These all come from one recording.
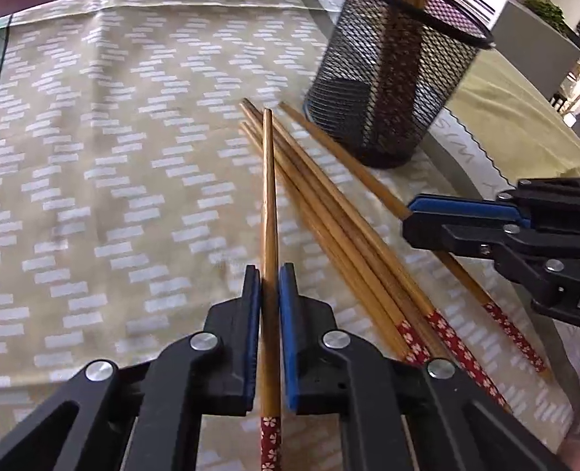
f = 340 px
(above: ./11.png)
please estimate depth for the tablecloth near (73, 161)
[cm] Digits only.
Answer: 14.1
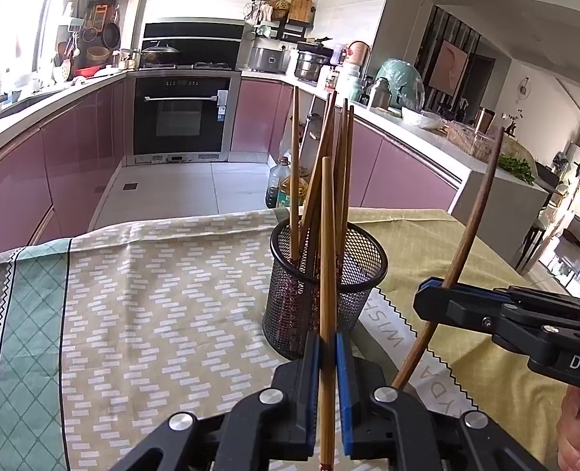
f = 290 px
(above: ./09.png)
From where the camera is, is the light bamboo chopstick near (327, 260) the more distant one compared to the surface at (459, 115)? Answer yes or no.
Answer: no
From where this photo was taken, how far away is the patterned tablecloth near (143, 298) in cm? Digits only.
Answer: 26.2
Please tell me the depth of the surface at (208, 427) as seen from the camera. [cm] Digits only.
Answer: 6.9
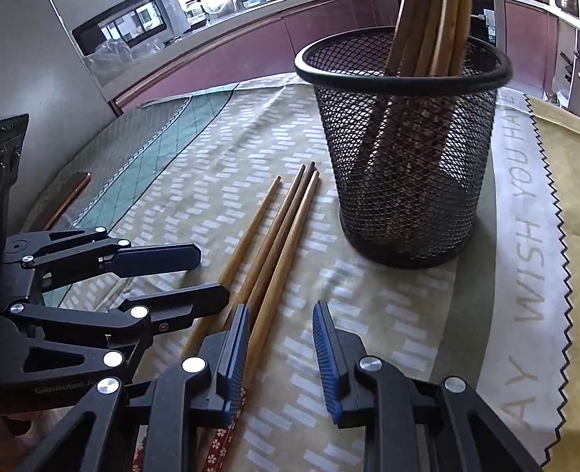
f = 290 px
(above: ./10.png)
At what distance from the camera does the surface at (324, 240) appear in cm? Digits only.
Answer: 16.3
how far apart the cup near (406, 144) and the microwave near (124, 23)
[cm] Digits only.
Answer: 95.1
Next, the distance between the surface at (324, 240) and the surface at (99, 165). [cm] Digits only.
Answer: 38.8
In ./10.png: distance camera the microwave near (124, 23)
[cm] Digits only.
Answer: 57.2
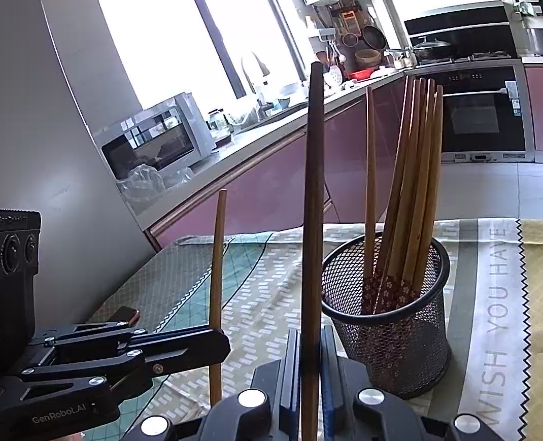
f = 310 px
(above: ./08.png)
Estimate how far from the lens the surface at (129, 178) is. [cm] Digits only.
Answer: 73.4
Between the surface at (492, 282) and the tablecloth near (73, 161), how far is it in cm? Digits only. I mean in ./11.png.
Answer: 24.2
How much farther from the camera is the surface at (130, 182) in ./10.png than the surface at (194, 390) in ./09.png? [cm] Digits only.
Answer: 8.7
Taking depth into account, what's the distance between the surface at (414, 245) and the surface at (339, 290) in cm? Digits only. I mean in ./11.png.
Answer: 4.0
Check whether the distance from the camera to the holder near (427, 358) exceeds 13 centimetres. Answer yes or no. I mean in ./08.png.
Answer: yes
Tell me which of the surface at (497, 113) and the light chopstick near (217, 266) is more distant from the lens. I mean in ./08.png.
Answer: surface at (497, 113)
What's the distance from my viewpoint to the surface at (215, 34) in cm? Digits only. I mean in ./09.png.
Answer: 210.3
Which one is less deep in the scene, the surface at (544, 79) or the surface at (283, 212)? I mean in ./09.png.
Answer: surface at (283, 212)
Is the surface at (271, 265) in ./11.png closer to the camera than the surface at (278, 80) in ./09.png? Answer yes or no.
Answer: yes
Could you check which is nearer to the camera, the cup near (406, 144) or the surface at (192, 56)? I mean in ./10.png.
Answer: cup near (406, 144)
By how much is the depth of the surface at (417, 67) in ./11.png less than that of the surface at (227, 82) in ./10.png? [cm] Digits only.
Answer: 64.4
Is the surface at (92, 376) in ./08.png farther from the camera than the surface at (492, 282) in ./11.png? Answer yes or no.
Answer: no
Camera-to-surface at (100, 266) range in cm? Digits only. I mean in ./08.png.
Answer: 57.8
